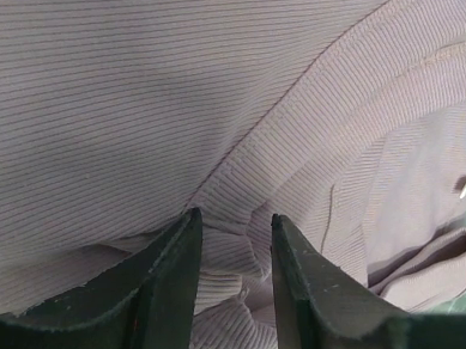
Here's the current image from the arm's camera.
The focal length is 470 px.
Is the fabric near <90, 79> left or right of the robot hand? Left.
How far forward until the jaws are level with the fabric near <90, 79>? About 0.2 in.
